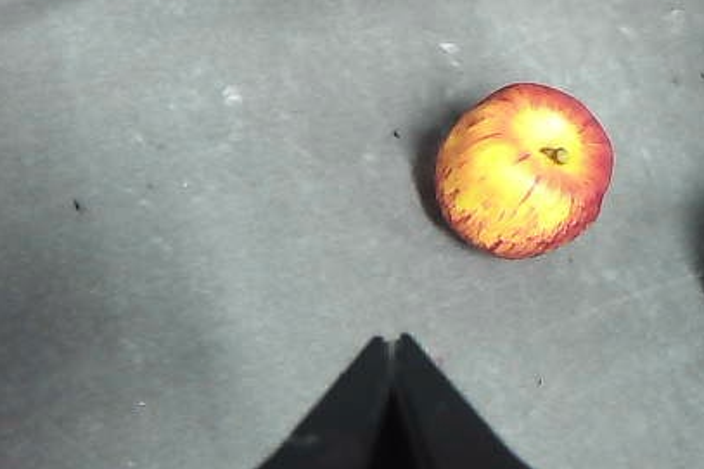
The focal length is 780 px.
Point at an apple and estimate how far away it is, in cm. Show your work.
Location: (524, 161)
Opposite edges: (455, 229), (592, 115)
Size in the image = √((592 − 455)² + (229 − 115)²) = 178 px
Real size ≈ 7.9 cm
Distance from the camera = focal length × real size ÷ size in the image = 780 × 7.9 ÷ 178 = 34.6 cm
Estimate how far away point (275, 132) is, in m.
0.365
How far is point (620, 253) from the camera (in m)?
0.400
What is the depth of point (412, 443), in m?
0.088
